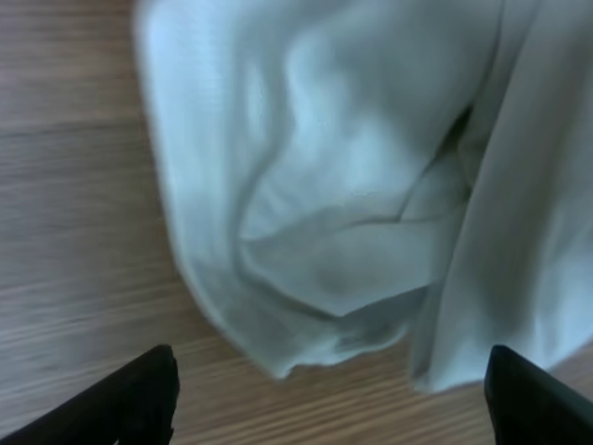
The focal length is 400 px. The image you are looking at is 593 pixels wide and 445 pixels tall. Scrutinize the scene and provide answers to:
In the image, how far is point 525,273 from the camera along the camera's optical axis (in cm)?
11.7

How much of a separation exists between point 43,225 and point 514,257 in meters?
0.140

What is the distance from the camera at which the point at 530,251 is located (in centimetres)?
11.5

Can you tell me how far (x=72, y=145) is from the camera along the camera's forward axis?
4.52 inches

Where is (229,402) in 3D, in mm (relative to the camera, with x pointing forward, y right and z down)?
(163, -27, 72)

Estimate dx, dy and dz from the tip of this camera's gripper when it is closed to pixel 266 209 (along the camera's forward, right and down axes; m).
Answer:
(0.037, -0.018, -0.038)

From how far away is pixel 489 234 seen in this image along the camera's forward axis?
0.395 feet

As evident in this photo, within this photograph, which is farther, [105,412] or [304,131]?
[304,131]

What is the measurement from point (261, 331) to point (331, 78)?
91mm

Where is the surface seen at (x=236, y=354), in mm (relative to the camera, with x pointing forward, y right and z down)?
(155, -22, 50)

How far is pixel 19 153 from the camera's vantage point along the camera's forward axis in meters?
0.113

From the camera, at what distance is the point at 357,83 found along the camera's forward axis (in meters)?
0.123

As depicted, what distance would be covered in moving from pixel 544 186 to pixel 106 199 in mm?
128

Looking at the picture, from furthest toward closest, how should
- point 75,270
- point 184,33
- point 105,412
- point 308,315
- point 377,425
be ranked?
1. point 377,425
2. point 308,315
3. point 75,270
4. point 184,33
5. point 105,412

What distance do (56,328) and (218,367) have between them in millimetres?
55

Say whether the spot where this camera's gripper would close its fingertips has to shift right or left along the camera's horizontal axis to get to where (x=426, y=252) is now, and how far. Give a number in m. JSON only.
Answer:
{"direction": "right", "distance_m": 0.041}

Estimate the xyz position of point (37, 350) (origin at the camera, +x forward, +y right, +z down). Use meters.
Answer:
(0.135, -0.082, 0.041)

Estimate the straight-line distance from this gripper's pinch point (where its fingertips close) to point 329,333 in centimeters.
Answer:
5.9

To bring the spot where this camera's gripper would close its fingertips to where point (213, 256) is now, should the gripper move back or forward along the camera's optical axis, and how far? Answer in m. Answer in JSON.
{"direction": "forward", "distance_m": 0.039}

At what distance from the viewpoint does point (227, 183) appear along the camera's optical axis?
125 mm

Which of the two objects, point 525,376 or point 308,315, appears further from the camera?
point 308,315

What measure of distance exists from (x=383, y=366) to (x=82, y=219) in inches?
5.24

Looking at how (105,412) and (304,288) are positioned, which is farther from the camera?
(304,288)

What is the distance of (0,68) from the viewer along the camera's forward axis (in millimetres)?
105

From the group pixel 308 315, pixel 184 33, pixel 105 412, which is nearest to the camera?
pixel 105 412

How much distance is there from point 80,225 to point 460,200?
0.126m

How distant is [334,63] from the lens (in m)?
0.120
